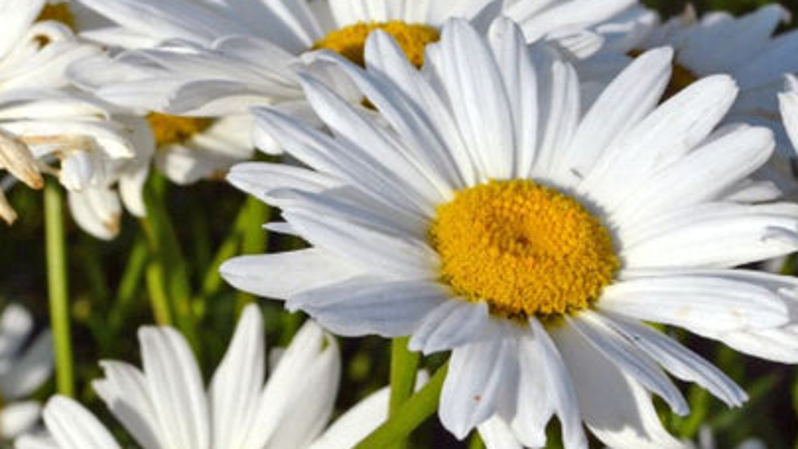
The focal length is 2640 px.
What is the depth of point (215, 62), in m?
0.301
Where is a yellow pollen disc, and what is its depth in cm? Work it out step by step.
Pixel: (523, 249)
Edge pixels: (430, 227), (615, 272)
Span in pixels = √((615 − 430)² + (272 − 227)²) = 190 px
Actual span ≈ 2.1 cm
Depth = focal length × actual span ÷ span in pixels = 2640 × 2.1 ÷ 190 = 29.2 cm
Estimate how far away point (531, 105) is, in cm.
29.5
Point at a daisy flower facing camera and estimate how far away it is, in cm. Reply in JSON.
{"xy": [531, 237], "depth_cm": 29.1}
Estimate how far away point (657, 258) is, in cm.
29.2
